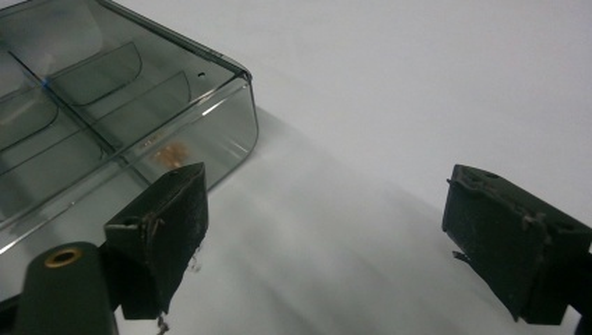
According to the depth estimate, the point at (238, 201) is one hundred fifty-one millimetres from the camera.
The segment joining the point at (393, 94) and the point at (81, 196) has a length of one hundred ninety millimetres.
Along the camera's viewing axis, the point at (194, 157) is one hundred thirty-six millimetres out.
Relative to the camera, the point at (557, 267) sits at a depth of sixty-one millimetres.
